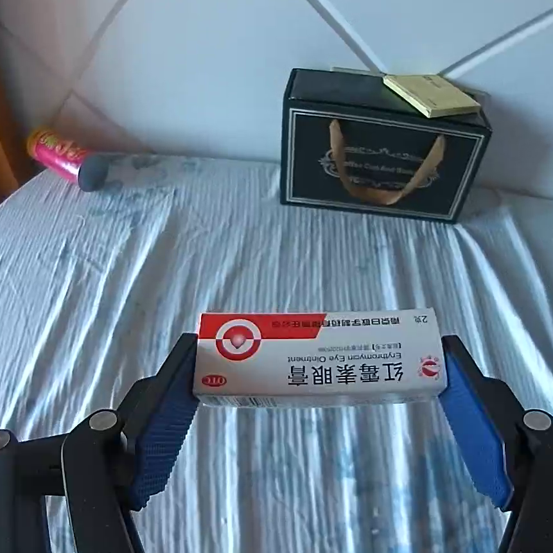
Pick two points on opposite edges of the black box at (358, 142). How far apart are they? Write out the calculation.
Actual span: about 27.8 cm
Edges: (282, 134), (482, 156)
Span in the image = sqrt((482 - 282)^2 + (156 - 134)^2) = 201 px
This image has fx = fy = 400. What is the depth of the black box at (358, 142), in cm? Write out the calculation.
Distance from the camera = focal length * actual span / span in the image = 400 * 27.8 / 201 = 55.3 cm
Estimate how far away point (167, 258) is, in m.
0.519
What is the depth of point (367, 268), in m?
0.539
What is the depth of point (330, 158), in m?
0.539
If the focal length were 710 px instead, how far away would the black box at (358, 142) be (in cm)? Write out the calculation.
Distance from the camera = focal length * actual span / span in the image = 710 * 27.8 / 201 = 98.2 cm
